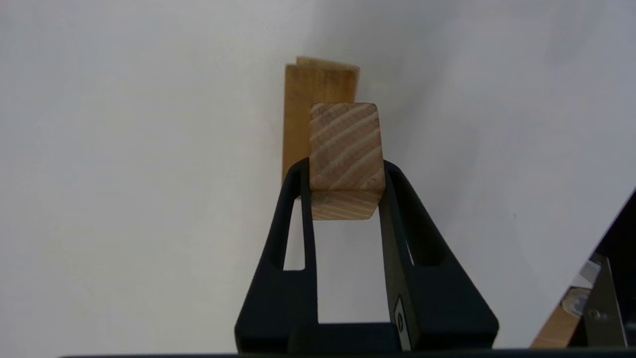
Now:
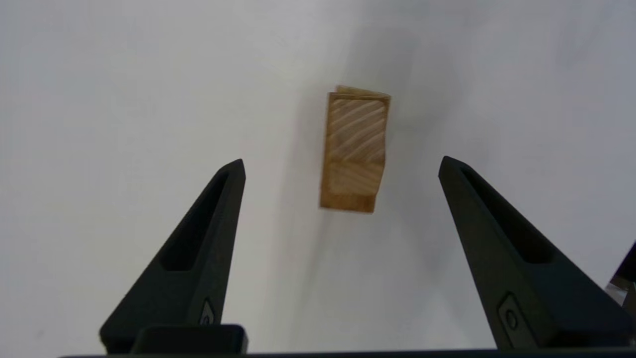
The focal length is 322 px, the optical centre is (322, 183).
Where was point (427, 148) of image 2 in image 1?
[401, 128]
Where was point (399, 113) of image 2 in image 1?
[370, 89]
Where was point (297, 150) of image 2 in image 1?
[256, 134]
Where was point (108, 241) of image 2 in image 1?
[46, 241]
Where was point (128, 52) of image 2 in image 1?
[41, 17]
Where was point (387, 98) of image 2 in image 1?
[355, 70]
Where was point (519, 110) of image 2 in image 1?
[501, 85]
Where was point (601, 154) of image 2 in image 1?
[584, 132]
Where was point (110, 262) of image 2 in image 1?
[52, 263]
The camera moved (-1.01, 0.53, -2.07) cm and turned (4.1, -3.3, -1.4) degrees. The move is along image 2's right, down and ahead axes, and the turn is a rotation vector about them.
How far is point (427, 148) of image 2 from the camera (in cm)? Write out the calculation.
Same point in image 1: (401, 128)
Lens distortion: small
With the camera's turn undone = (401, 128) rotated by (-4.1, 3.3, 1.4) degrees = (421, 153)
Disparity in x = 421 − 427 = -6 px, too small to triangulate
Depth by eye ≈ 20.0 cm
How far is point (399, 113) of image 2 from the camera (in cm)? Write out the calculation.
Same point in image 1: (370, 89)
Lens distortion: small
With the camera's turn undone = (370, 89) rotated by (-4.1, 3.3, 1.4) degrees = (390, 114)
Disparity in x = 390 − 399 = -9 px, too small to triangulate
Depth by eye ≈ 19.5 cm
